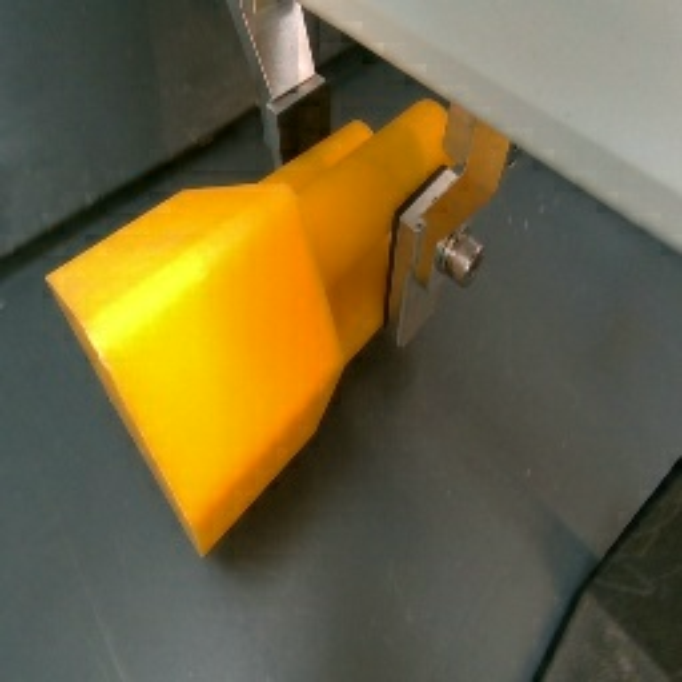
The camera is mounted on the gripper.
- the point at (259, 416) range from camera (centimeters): 8.9
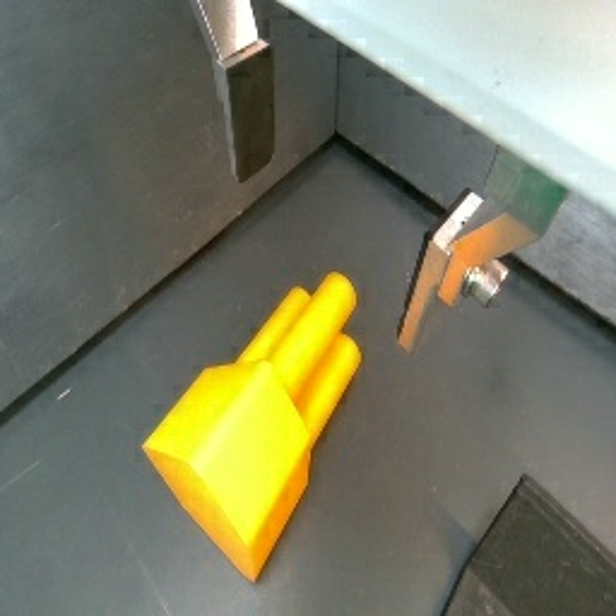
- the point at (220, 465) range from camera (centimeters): 12.9
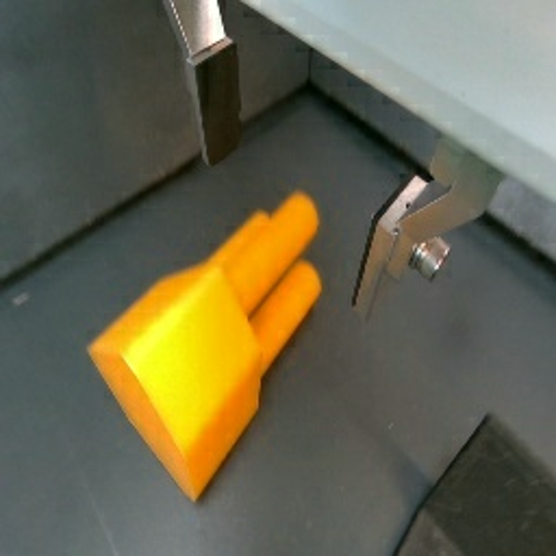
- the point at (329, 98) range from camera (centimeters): 28.5
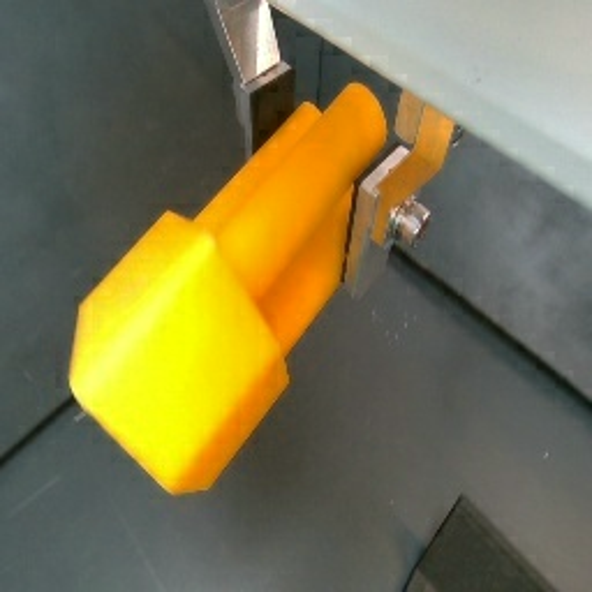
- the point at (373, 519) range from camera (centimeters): 21.5
